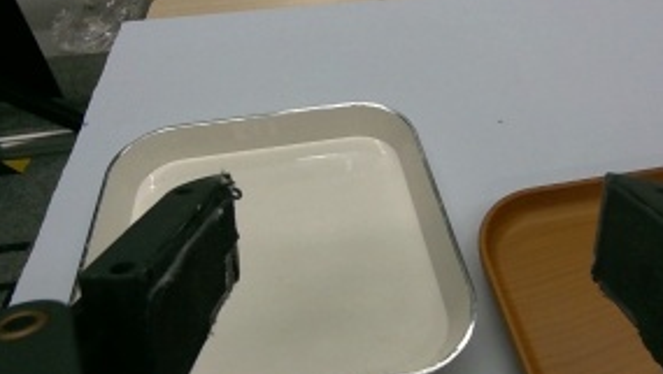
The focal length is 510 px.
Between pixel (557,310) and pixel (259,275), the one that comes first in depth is pixel (557,310).
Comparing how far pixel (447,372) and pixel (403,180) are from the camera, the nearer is pixel (447,372).
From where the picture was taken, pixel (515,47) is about 13.2 inches away.
